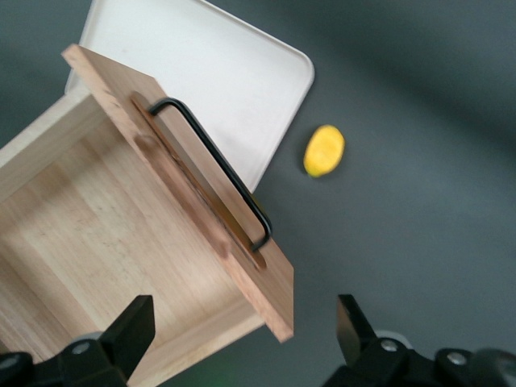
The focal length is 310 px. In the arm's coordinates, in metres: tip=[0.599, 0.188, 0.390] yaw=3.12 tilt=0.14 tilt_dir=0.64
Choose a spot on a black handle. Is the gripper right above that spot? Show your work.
Black handle: at (162, 104)
Spot straight below the gripper: (265, 226)
Error right in the picture ≈ -0.077 m
Error up in the picture ≈ 0.103 m
Picture right, in the arm's axes = (cos(yaw), sin(yaw)) = (cos(3.12), sin(3.12)) = (-1.000, 0.022)
Picture up, in the arm's axes = (-sin(yaw), cos(yaw)) = (-0.022, -1.000)
Move = error right × picture right + error up × picture up = -0.077 × (-1.000, 0.022) + 0.103 × (-0.022, -1.000) = (0.075, -0.105) m
Goal = tip + move = (0.599, 0.188) + (0.075, -0.105) = (0.674, 0.083) m
Distance to move = √(0.075² + (-0.105)²) = 0.129 m
Lined up (within 0.02 m)? 0.129 ≥ 0.02, so no
